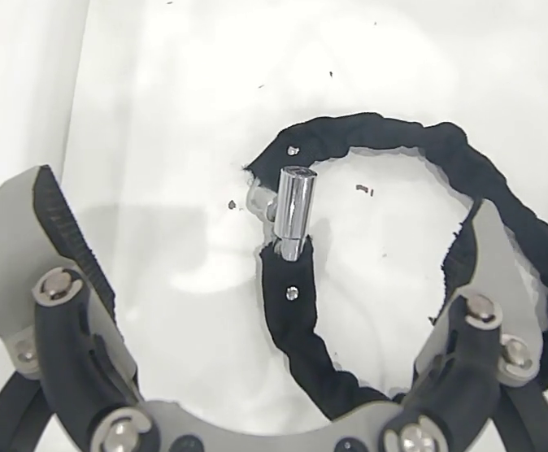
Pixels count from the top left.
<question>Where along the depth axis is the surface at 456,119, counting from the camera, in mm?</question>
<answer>The camera sees the surface at 456,119 at a depth of 258 mm.</answer>
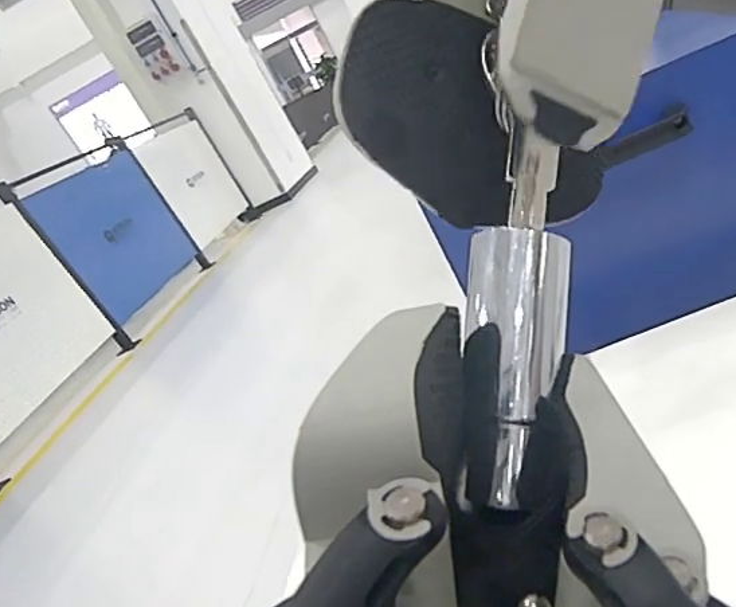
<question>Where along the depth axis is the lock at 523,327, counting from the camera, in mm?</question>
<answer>The camera sees the lock at 523,327 at a depth of 112 mm.</answer>
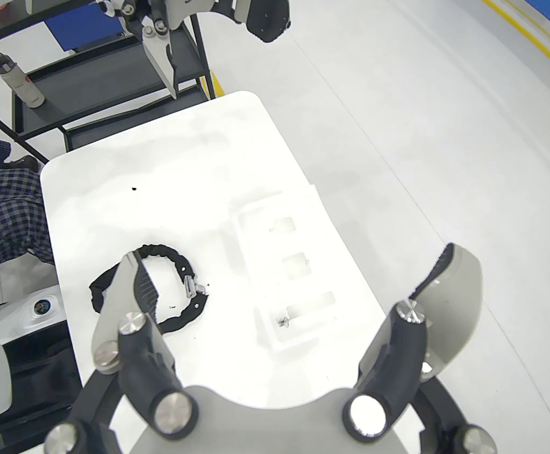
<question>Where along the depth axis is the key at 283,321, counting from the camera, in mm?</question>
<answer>The camera sees the key at 283,321 at a depth of 479 mm.</answer>
